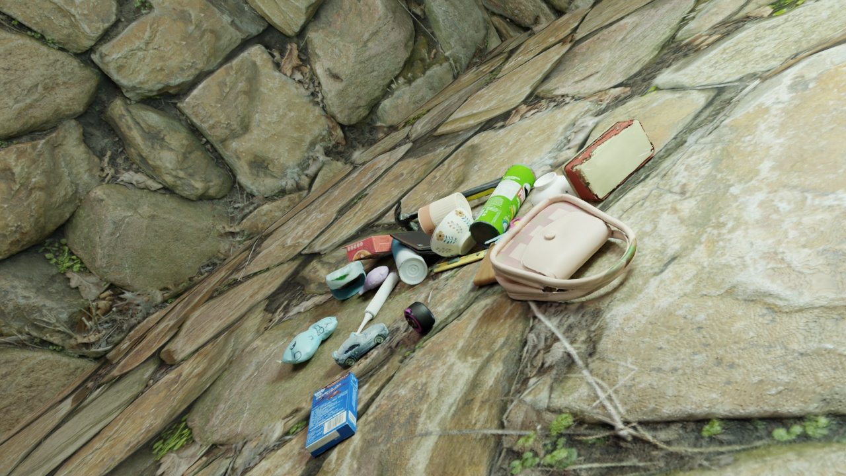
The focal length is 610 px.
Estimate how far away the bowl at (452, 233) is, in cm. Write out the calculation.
Edges: (454, 209), (454, 257)
Real size across the view ≈ 10.3 cm
Apparent size = 257 - 209 = 48 px
Distance = focal length × real size / apparent size = 610 × 10.3 / 48 = 130.9 cm
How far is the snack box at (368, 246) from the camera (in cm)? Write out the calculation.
Edges: (346, 252), (393, 239)
Real size across the view ≈ 12.5 cm
Apparent size = √((393 - 346)² + (252 - 239)²) = 49 px
Distance = focal length × real size / apparent size = 610 × 12.5 / 49 = 155.6 cm
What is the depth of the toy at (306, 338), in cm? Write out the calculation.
Edges: (330, 316), (289, 363)
Real size across the view ≈ 14.0 cm
Apparent size = √((330 - 289)² + (363 - 316)²) = 62 px
Distance = focal length × real size / apparent size = 610 × 14.0 / 62 = 137.7 cm
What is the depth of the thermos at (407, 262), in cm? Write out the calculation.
Edges: (395, 239), (409, 284)
Real size across the view ≈ 11.1 cm
Apparent size = √((409 - 395)² + (284 - 239)²) = 47 px
Distance = focal length × real size / apparent size = 610 × 11.1 / 47 = 144.1 cm
